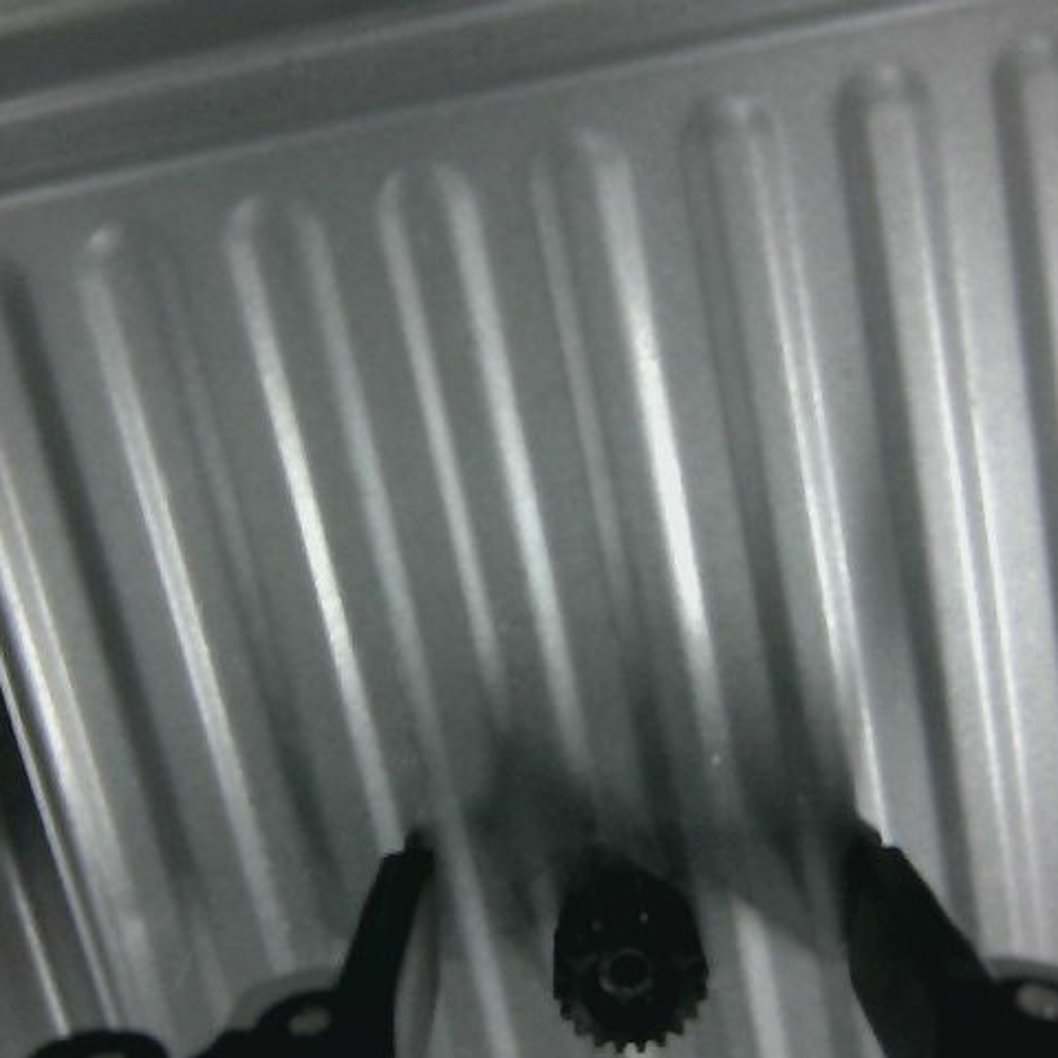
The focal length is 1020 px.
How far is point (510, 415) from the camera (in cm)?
13.8
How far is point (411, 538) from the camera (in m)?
0.141
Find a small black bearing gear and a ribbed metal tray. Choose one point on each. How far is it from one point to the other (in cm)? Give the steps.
Small black bearing gear: at (631, 964), depth: about 14.2 cm
Ribbed metal tray: at (527, 430), depth: about 13.9 cm
Offset in the image plane: about 7.6 cm
Depth offset = 14.2 - 13.9 = 0.3 cm
Straight-line distance = sqrt(offset in the image plane^2 + depth offset^2) = sqrt(7.6^2 + 0.3^2) = 7.6 cm
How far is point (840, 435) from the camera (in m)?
0.139
